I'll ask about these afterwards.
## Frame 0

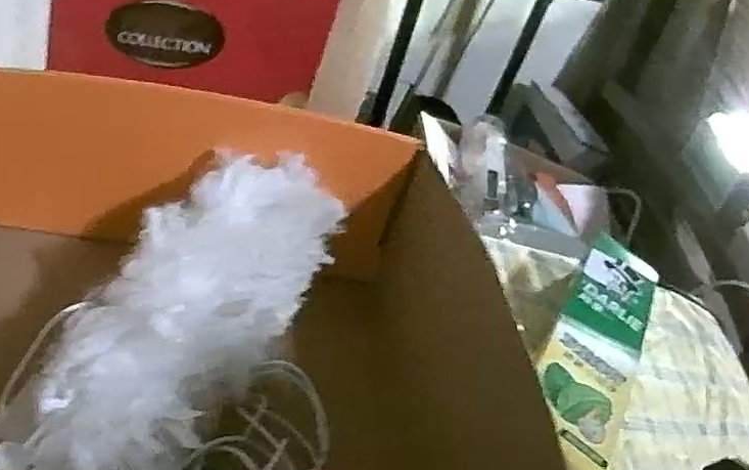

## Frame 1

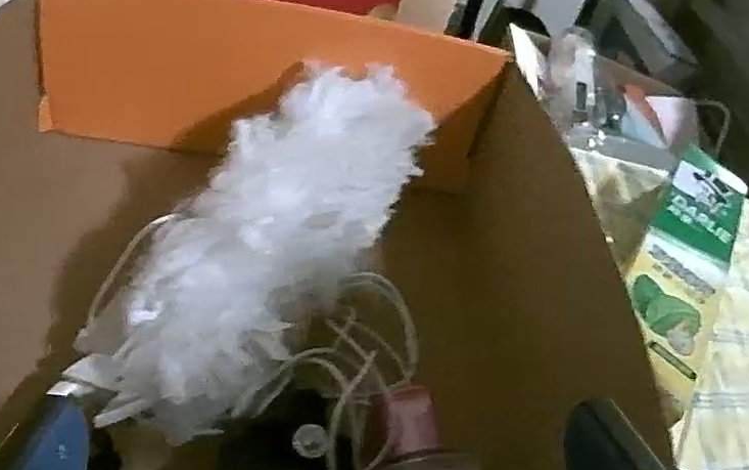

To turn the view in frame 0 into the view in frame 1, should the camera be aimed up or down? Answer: Down.
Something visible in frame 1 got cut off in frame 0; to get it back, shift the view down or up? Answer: Down.
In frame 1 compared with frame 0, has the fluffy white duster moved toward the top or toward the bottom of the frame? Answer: Toward the top.
